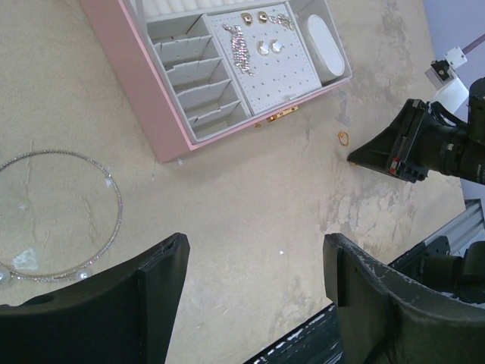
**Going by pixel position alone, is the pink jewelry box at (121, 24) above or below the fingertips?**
Above.

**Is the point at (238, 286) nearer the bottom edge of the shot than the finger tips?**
Yes.

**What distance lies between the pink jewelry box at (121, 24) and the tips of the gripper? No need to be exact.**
0.21 meters.

